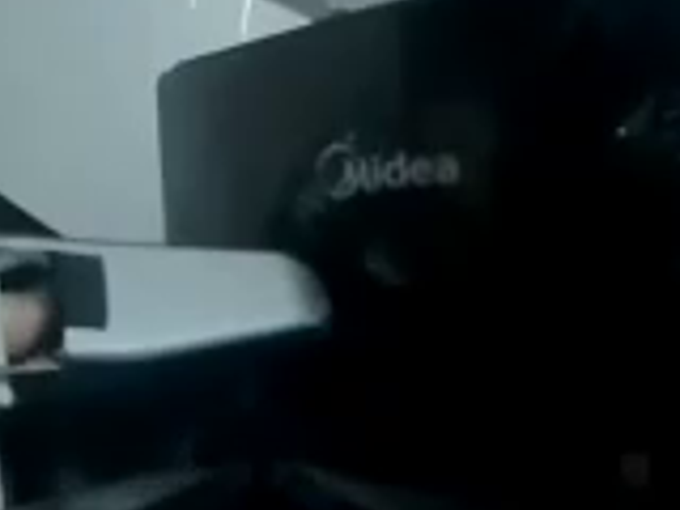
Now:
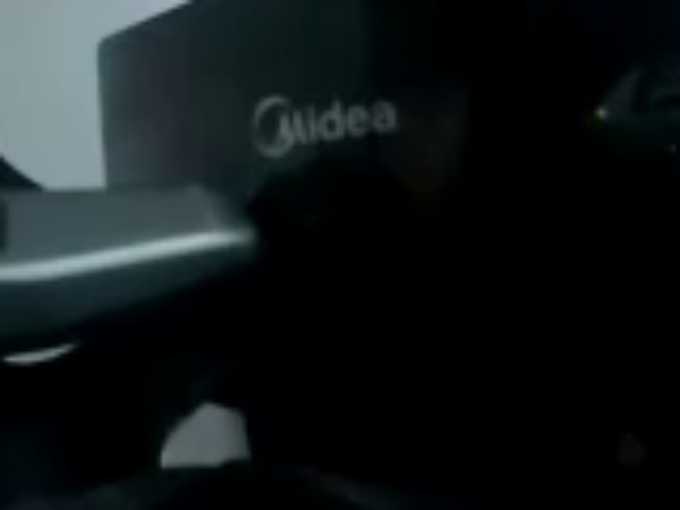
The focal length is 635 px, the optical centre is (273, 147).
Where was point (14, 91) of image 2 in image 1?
out of view
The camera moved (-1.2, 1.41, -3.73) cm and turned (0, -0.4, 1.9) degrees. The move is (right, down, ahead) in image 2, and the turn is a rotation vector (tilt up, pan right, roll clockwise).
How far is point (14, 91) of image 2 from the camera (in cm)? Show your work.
Same point in image 1: out of view, so can't triangulate
Estimated depth ≈ 54.2 cm
